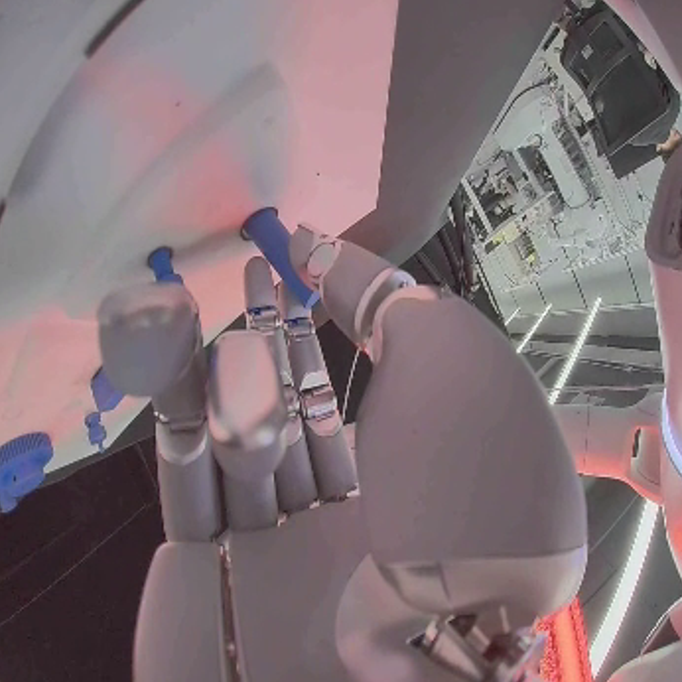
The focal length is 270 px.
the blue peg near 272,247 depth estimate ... 12.1 centimetres.
